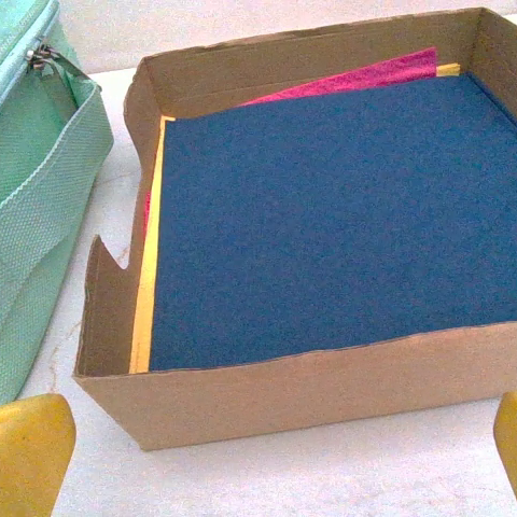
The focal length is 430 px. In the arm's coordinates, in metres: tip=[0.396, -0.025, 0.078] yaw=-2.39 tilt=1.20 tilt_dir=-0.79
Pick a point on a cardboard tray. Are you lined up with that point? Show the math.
Cardboard tray: at (285, 399)
Going straight down, the gripper lands at: (296, 495)
Error right in the picture ~ -0.001 m
Error up in the picture ~ 0.018 m
Picture right, in the arm's axes = (cos(yaw), sin(yaw)) = (cos(-2.39), sin(-2.39)) = (-0.731, -0.683)
Picture up, in the arm's axes = (-sin(yaw), cos(yaw)) = (0.683, -0.731)
Move = error right * picture right + error up * picture up = -0.001 * (-0.731, -0.683) + 0.018 * (0.683, -0.731) = (0.013, -0.012) m
Goal = tip + move = (0.396, -0.025) + (0.013, -0.012) = (0.409, -0.037) m
Distance to move = sqrt(0.013**2 + (-0.012)**2) = 0.018 m
Lined up (within 0.02 m)? 0.018 < 0.02, so yes
